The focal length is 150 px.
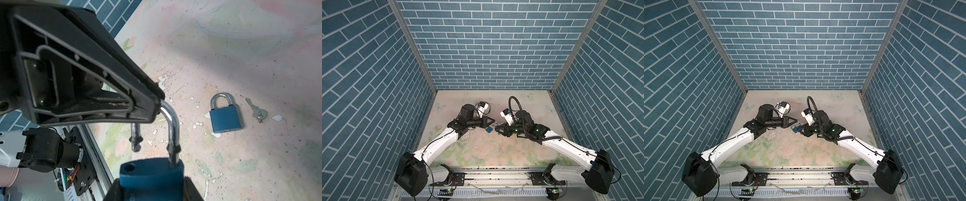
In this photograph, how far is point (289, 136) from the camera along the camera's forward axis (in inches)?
9.37

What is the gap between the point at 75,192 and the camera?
0.387 metres

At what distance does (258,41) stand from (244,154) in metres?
0.210

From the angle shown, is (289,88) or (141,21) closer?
(289,88)

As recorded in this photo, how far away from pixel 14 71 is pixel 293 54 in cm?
37.1

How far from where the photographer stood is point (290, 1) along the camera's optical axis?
31.4 cm

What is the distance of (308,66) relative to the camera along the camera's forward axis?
259 millimetres

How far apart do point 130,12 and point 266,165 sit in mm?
664

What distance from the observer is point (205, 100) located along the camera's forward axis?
318mm

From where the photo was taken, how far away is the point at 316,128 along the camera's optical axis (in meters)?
0.228

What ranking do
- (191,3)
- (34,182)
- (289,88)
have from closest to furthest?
(289,88) → (191,3) → (34,182)

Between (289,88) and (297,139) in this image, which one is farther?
(289,88)

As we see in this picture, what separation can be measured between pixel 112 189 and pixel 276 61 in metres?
0.329

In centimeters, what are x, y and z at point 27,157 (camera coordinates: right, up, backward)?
(-28.0, -11.3, -29.1)

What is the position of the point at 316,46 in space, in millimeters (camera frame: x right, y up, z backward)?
(254, 85, -266)

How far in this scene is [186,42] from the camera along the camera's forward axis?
400 millimetres

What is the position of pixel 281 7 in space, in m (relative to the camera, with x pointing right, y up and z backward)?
(0.239, 0.174, -0.317)

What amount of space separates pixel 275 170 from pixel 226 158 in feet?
0.207

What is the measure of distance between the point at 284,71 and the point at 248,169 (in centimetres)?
16.8

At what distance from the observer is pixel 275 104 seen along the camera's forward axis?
0.261 meters

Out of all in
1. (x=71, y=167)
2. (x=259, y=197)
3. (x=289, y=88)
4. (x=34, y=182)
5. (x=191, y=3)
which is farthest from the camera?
(x=34, y=182)

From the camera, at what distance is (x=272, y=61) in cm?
28.8

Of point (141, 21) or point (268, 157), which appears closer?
point (268, 157)
